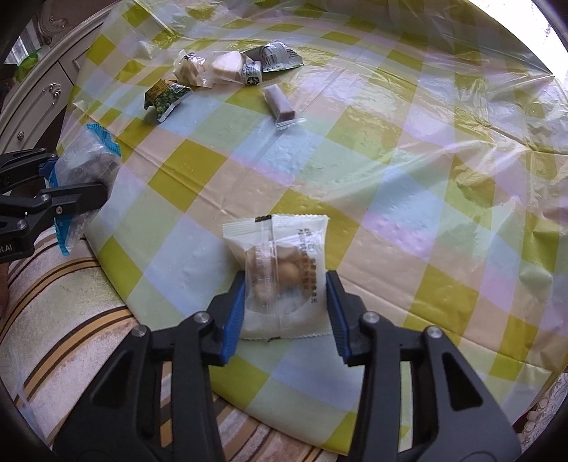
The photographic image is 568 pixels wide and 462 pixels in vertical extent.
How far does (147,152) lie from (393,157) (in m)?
0.226

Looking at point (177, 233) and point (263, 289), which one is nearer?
point (263, 289)

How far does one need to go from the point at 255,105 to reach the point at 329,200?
12.1cm

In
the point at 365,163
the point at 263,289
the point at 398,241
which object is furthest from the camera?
the point at 365,163

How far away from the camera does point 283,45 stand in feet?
0.632

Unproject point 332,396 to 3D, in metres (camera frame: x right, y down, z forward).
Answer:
(0.027, 0.105, 0.098)

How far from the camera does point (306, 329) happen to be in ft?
0.356

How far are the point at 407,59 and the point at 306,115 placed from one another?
0.784ft

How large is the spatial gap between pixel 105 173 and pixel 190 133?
97 mm

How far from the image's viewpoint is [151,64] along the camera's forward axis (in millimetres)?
272

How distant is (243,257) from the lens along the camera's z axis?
4.43 inches

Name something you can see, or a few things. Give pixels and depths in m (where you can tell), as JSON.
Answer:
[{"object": "striped seat cover", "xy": [53, 306]}, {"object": "white nut packet", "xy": [280, 270], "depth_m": 0.106}, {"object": "green-printed packet", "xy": [164, 97], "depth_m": 0.179}]

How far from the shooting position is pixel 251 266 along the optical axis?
10.7 cm

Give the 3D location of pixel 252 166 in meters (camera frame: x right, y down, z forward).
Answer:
(-0.026, -0.041, 0.159)

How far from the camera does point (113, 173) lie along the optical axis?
10.4 centimetres

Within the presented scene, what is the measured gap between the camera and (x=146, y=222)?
0.483 ft

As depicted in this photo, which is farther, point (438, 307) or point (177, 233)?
point (177, 233)

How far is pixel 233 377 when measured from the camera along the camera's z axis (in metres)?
0.105
